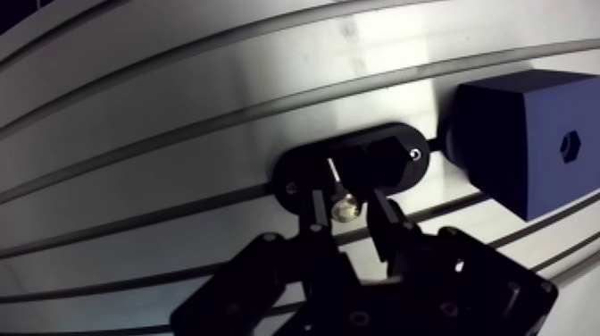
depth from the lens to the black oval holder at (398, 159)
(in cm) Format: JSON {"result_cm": 21}
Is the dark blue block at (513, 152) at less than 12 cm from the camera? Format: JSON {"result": false}
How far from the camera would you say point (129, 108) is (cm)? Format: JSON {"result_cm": 20}
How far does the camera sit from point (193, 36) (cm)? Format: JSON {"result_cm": 19}
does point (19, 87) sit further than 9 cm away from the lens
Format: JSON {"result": true}
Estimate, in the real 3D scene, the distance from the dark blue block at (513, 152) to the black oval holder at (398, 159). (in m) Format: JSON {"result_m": 0.07}
